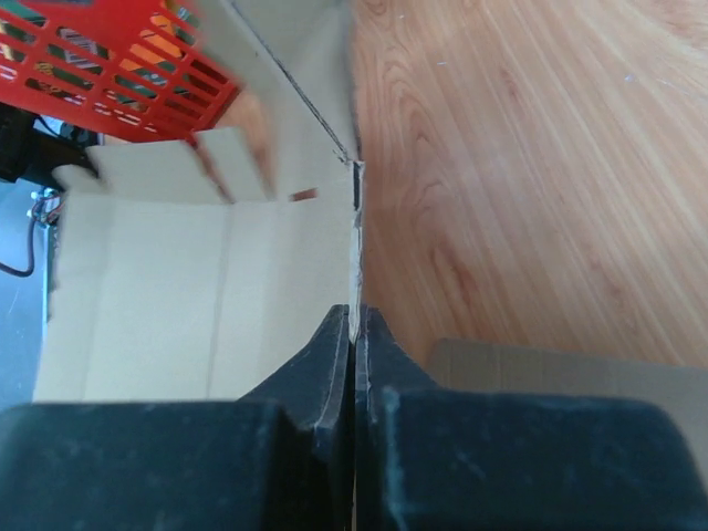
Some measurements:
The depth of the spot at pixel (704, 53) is 25.5 centimeters.
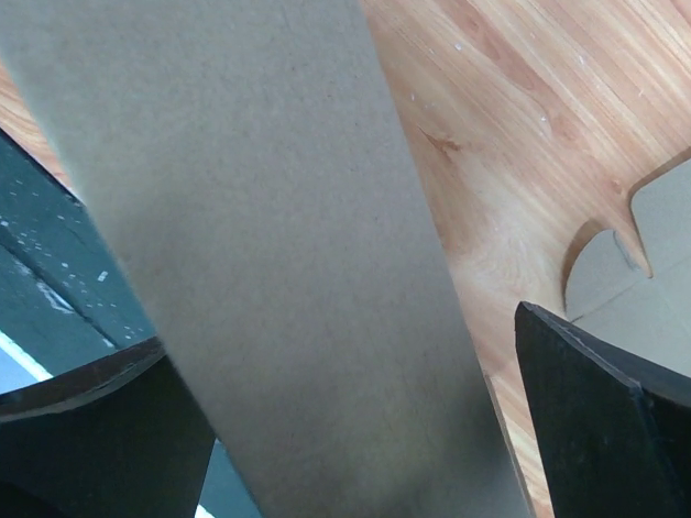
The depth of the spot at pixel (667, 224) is 28.3 centimeters.
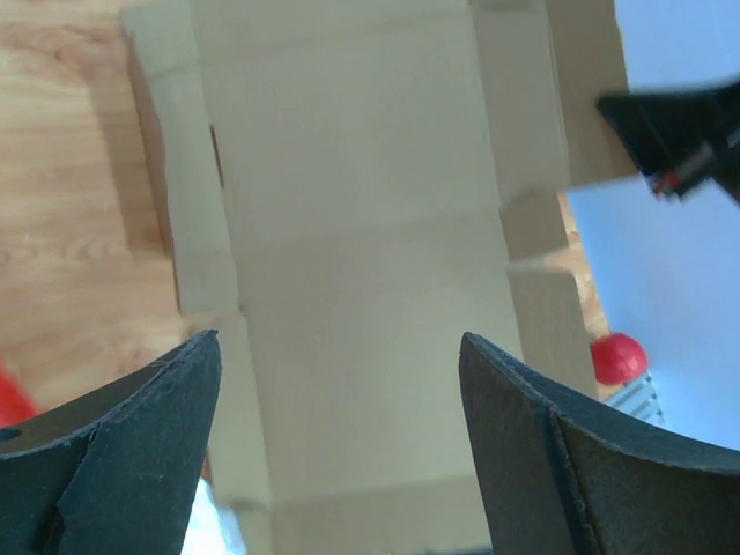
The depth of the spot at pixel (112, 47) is 44.8 centimeters.
